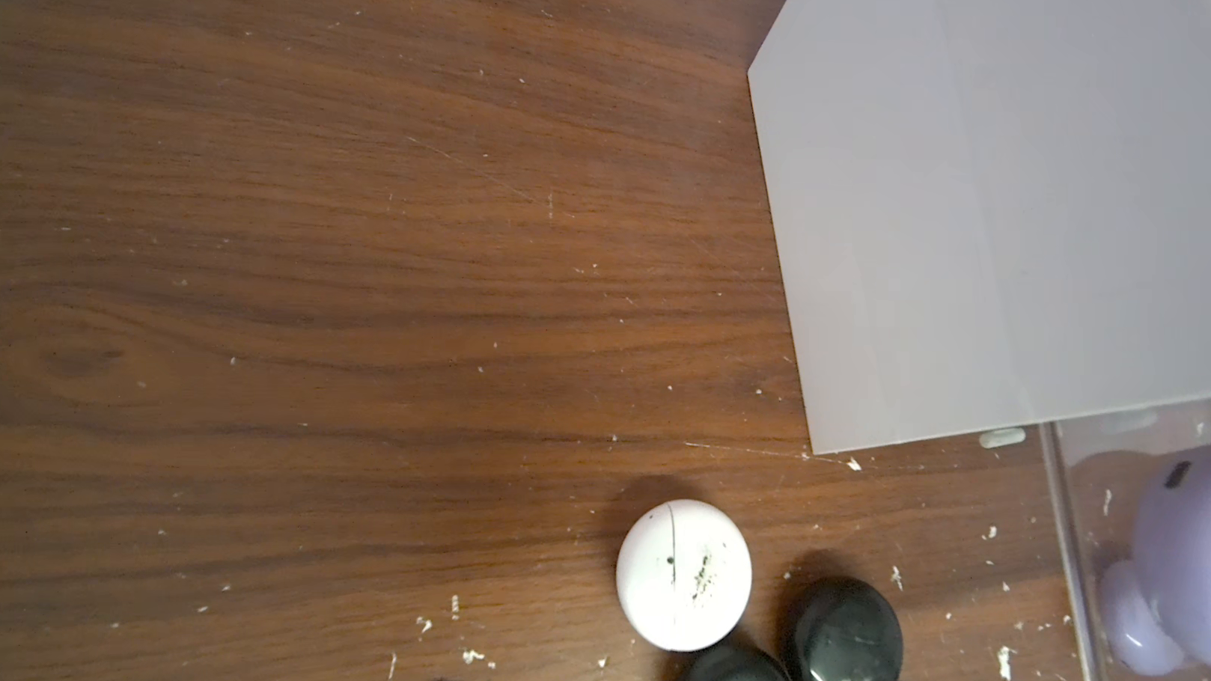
For a two-finger grasp, how wide is the white case in centimeters? Tell me briefly.
Best guess: 4.8cm.
At what distance from the camera does the white case appear in centimeters? Tell me briefly.
It's 17.3cm away.
